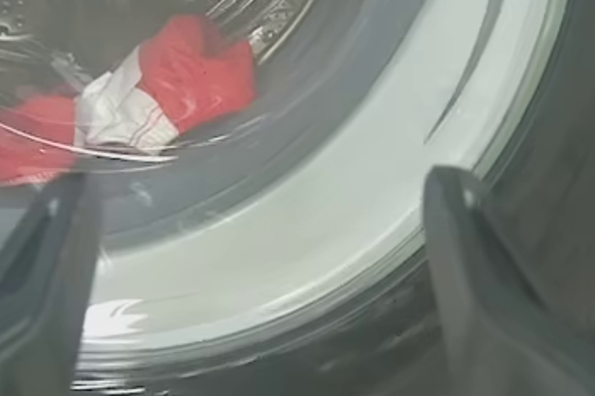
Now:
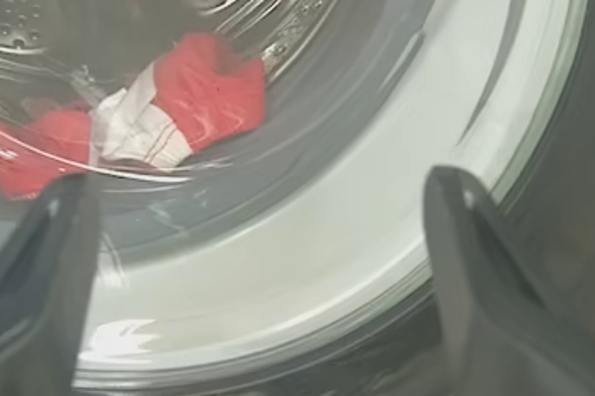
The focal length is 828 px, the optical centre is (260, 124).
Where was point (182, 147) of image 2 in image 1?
[169, 129]
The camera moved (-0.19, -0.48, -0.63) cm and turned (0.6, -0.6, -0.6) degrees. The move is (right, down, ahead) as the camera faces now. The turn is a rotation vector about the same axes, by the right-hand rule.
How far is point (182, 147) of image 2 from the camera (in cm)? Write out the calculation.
Match in image 1: (169, 129)
Lens distortion: small
Corrected for the turn = (169, 129) rotated by (-0.6, 0.6, 0.6) degrees = (178, 137)
Shift in y = 137 - 147 = -10 px
Pixels from centre = 137 - 124 = 13 px
Depth = (focal length * move down - pixels from centre * move ahead) / shift = (828 * (-0.48) - 13 * (-0.63)) / (-10) = (-397.44 - (-8.19)) / (-10) = -389.25 / (-10) = 38.9 cm
